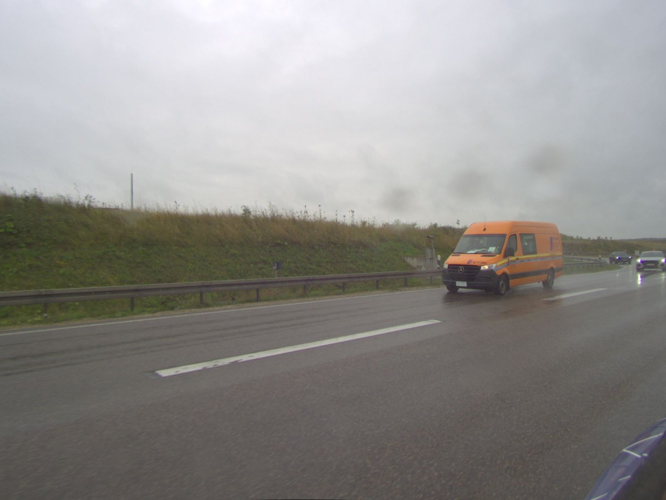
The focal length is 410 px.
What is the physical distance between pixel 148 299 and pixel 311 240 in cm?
970

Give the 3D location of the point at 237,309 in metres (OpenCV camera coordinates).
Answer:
(-2.38, 1.43, 10.12)

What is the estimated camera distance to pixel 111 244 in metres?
14.3

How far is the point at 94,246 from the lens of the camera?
542 inches

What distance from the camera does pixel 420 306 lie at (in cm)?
1086

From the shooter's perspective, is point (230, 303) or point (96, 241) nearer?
point (230, 303)

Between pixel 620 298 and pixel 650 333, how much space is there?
20.3ft

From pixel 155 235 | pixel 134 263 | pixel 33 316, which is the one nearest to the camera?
pixel 33 316

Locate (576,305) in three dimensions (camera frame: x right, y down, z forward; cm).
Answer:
(645, 142, 1149)

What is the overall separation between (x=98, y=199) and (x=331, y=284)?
11274 mm

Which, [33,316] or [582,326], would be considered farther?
[33,316]

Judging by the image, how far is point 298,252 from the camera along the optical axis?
19.3 m

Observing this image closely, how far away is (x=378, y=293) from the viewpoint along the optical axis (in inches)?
556

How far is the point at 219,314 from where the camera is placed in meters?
9.32

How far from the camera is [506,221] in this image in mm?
15392

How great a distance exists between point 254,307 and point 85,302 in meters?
5.16

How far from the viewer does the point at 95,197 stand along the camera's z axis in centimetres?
1812

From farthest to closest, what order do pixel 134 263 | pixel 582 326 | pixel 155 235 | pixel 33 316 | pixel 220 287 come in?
pixel 155 235 > pixel 134 263 > pixel 220 287 > pixel 33 316 > pixel 582 326

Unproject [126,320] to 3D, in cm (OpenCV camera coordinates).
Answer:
(-436, 142, 847)

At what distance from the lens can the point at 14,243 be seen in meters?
12.3

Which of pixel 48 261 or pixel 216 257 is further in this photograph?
pixel 216 257

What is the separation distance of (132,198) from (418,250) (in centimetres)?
1709

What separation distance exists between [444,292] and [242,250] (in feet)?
27.5
